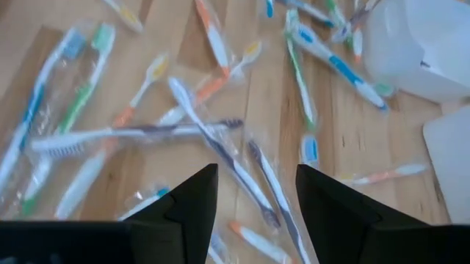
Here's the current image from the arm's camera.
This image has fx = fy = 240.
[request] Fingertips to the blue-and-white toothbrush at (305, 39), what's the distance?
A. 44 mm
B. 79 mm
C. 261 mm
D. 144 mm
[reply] C
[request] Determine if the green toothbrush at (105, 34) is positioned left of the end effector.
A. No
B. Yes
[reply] B
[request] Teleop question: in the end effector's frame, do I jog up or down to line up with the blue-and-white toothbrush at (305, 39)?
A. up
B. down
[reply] A
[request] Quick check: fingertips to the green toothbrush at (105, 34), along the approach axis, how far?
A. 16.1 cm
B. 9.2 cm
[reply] A
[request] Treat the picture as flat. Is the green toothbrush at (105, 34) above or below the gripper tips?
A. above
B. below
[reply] A
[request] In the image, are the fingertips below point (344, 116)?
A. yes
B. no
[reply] A
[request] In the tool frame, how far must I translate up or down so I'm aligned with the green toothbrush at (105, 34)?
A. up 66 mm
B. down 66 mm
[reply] A
